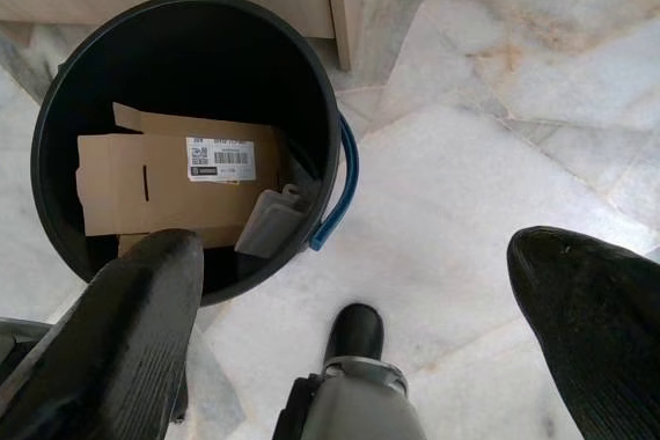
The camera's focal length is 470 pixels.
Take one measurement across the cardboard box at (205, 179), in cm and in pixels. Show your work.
Actual span: about 24.7 cm
Edges: (78, 166), (276, 187)
Apparent span = sqrt((276 - 78)^2 + (187 - 166)^2) = 199 px
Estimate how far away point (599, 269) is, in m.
0.072
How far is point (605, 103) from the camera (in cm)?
61.4
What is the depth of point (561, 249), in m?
0.082
